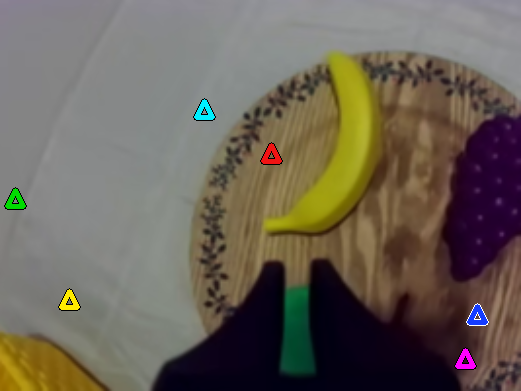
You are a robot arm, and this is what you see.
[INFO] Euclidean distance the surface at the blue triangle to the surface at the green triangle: 20.8 inches.
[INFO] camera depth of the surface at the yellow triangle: 15.7 inches.
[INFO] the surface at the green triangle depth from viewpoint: 17.9 inches.
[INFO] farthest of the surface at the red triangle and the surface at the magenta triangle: The surface at the red triangle.
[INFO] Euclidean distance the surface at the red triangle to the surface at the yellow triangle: 10.7 inches.
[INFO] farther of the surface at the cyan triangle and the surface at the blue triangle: The surface at the cyan triangle.
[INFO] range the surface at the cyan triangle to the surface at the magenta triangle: 12.7 inches.
